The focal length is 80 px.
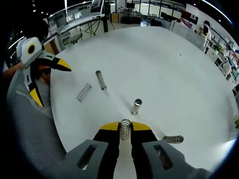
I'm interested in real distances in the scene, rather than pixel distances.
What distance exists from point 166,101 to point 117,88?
12.9 centimetres

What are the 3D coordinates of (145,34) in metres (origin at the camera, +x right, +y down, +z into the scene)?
(0.160, -0.382, 0.450)

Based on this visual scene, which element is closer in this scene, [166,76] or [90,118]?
[90,118]

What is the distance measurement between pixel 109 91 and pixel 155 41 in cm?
41.3

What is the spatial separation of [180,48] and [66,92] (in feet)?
2.054

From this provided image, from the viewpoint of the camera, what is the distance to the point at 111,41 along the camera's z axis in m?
0.361

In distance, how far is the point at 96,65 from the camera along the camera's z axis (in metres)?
0.253

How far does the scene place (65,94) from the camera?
190mm

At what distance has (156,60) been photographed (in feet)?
0.885

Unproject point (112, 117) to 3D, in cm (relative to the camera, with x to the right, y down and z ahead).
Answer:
(-2.2, 6.2, 16.0)

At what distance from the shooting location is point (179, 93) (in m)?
0.188

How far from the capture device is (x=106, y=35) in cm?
43.4

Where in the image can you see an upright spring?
(126,131)

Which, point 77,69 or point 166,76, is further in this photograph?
point 77,69

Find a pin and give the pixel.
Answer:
(136, 106)

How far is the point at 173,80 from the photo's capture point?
21.5cm

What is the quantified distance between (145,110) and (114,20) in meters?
5.553

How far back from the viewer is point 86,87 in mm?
203
